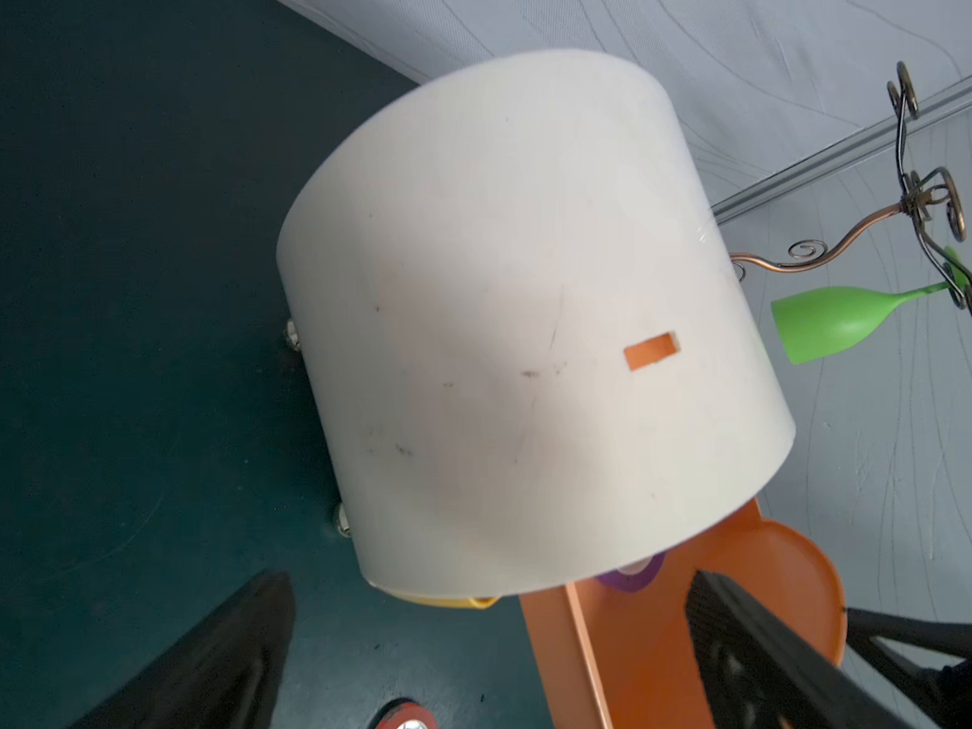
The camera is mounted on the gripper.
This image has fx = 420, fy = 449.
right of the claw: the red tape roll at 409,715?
no

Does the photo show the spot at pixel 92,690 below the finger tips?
yes

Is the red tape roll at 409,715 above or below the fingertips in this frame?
below

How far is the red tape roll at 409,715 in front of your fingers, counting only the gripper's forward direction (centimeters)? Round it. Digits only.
9

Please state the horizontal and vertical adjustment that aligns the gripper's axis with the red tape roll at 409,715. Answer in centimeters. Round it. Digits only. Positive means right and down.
-6, 24

